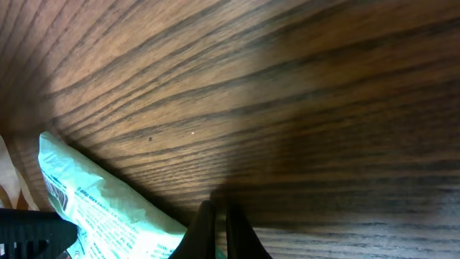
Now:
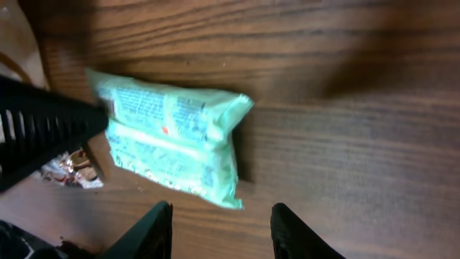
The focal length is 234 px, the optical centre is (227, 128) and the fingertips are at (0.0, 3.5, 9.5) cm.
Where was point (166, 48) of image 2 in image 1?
[123, 125]
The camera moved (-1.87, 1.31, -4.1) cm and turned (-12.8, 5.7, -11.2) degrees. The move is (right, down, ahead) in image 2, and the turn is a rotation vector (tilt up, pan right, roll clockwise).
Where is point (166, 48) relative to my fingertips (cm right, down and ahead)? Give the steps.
In image 1: (123, 125)
Lens distortion: small
With the camera's turn undone = (123, 125) rotated by (12.8, -5.7, 11.2) degrees = (97, 46)
Disparity in x = 97 - 166 = -69 px
Pixels from centre = 97 - 227 = -130 px
Depth = (focal length * move right - pixels from centre * move ahead) / disparity = (234 * (-1.87) - (-130) * (-4.1)) / (-69) = (-437.58 - 533) / (-69) = -970.58 / (-69) = 14.1 cm
Right of the camera = (x - centre x) * depth / focal length = (166 - 227) * 14.1 / 234 = -3.7 cm
Down from the camera = (y - centre y) * depth / focal length = (48 - 128) * 14.1 / 234 = -4.8 cm
From the fingertips = (right, down, depth) - fingertips = (-3.7, -4.8, 14.1) - (0.0, 3.5, 9.5) = (-3.7, -8.3, 4.6) cm
If I closed now, would that point be between the fingertips? no
